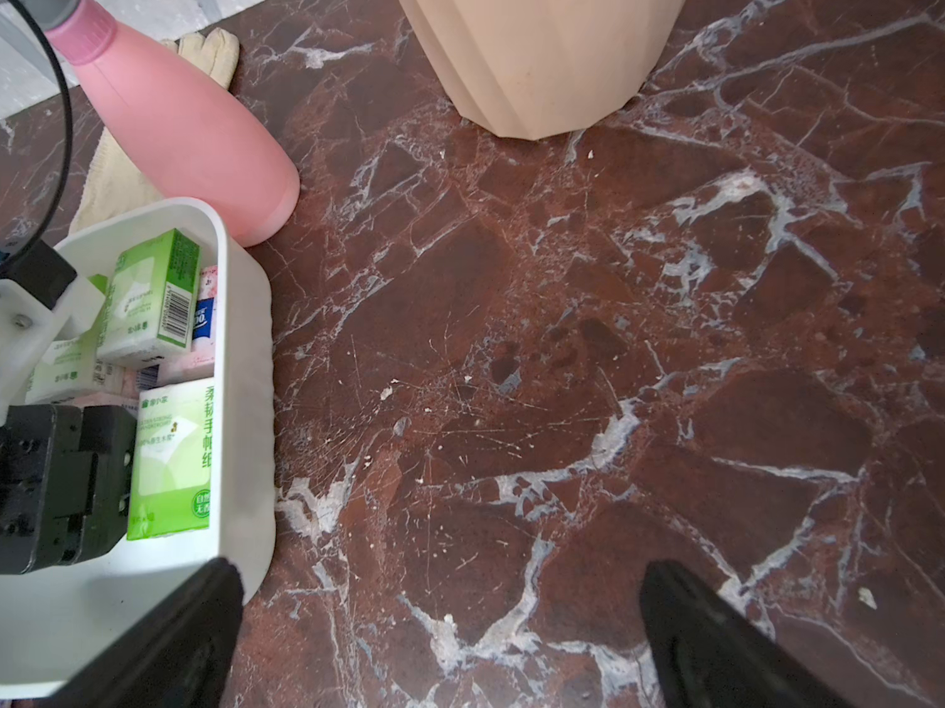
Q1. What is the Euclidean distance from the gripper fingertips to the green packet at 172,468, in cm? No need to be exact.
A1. 19 centimetres.

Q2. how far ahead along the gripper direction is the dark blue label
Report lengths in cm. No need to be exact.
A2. 20 centimetres.

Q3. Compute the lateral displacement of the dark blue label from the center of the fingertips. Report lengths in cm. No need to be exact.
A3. 16 centimetres left.

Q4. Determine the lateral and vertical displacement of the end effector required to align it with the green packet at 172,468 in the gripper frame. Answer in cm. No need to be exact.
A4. 14 centimetres left, then 7 centimetres down.

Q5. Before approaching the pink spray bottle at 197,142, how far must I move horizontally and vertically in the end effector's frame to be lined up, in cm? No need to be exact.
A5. 15 centimetres left, then 7 centimetres up.

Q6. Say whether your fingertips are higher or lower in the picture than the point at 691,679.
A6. Higher.

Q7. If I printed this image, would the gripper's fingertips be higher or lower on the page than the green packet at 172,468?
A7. Lower.

